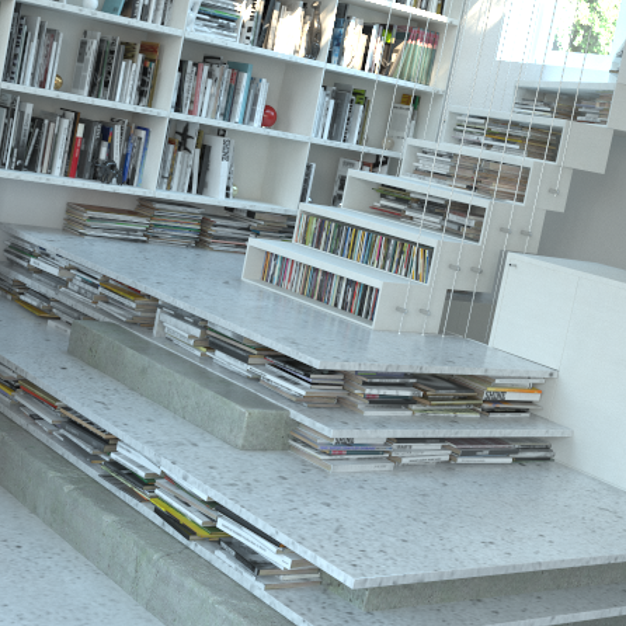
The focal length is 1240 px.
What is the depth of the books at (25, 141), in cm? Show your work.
Endpoints: (28, 103), (19, 170)
True span: about 29.2 cm
Span in pixels = sqrt((28 - 19)^2 + (170 - 103)^2) = 68 px
Distance = focal length * true span / span in pixels = 1240 * 29.2 / 68 = 532.5 cm
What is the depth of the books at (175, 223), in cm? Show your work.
Endpoints: (149, 221), (199, 223)
True span: about 24.0 cm
Span in pixels = sqrt((199 - 149)^2 + (223 - 221)^2) = 50 px
Distance = focal length * true span / span in pixels = 1240 * 24.0 / 50 = 595.2 cm
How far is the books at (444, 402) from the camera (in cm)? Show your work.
Endpoints: (415, 402), (481, 402)
True span: about 22.5 cm
Span in pixels = 481 - 415 = 66 px
Distance = focal length * true span / span in pixels = 1240 * 22.5 / 66 = 422.7 cm
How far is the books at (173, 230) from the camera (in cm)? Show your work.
Endpoints: (148, 228), (200, 231)
True span: about 25.0 cm
Span in pixels = sqrt((200 - 148)^2 + (231 - 228)^2) = 52 px
Distance = focal length * true span / span in pixels = 1240 * 25.0 / 52 = 596.2 cm
